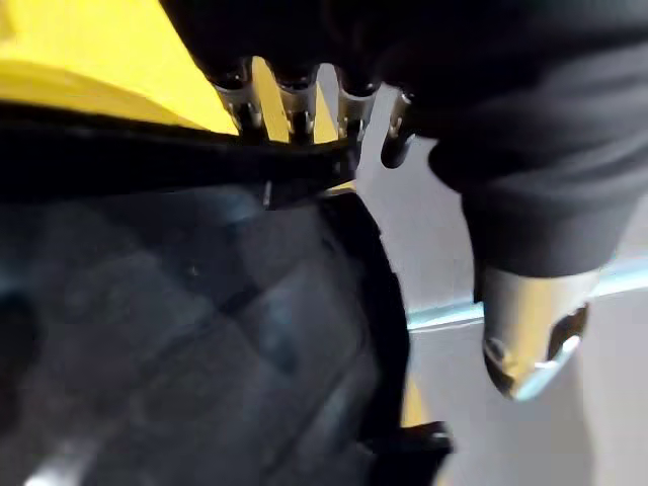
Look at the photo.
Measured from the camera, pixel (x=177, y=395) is 15.7 cm away.
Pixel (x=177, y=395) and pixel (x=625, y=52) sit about 18.8 cm from each other.
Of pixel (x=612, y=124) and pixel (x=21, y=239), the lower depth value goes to pixel (x=612, y=124).
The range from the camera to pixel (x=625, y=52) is 3.5 cm.
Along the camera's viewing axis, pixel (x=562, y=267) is 7.4 cm out.
